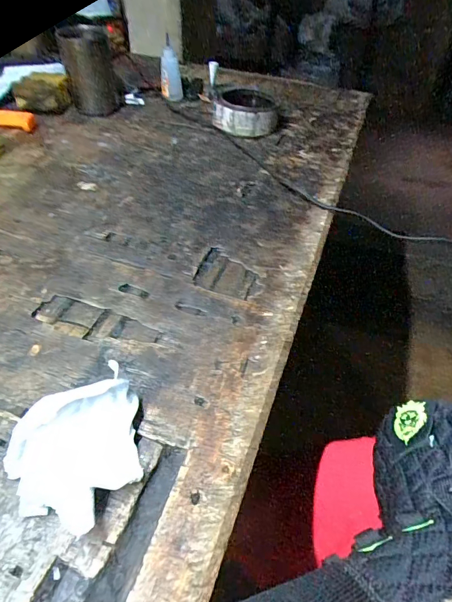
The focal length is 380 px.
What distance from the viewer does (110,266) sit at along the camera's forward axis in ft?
1.256

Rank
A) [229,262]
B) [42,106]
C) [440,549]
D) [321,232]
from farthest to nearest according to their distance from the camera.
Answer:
[42,106]
[321,232]
[229,262]
[440,549]

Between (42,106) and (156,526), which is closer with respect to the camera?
(156,526)

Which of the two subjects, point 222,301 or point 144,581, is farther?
point 222,301

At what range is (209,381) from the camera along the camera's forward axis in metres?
0.298

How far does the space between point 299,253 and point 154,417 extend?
23.1 cm

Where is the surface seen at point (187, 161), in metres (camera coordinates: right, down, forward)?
(-0.054, -0.198, 0.540)

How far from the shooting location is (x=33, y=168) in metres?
0.515

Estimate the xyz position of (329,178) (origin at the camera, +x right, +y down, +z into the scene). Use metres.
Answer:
(0.142, -0.169, 0.523)

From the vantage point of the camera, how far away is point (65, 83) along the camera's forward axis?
0.621 m

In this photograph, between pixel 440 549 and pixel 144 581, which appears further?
pixel 144 581

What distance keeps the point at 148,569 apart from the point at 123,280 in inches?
9.34

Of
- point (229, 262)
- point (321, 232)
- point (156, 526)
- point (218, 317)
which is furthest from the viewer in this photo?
point (321, 232)

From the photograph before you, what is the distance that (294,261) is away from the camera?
40.1 centimetres

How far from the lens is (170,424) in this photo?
271 millimetres

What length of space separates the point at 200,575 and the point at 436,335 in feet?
1.658

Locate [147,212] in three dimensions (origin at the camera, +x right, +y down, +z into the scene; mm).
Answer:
(-93, -105, 450)

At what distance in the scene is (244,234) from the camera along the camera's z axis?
1.402 feet

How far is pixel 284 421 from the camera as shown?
654 millimetres

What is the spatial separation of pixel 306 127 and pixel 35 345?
0.544 m

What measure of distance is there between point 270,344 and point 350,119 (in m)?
0.518

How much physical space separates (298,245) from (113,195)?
235 mm

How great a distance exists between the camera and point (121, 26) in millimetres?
791
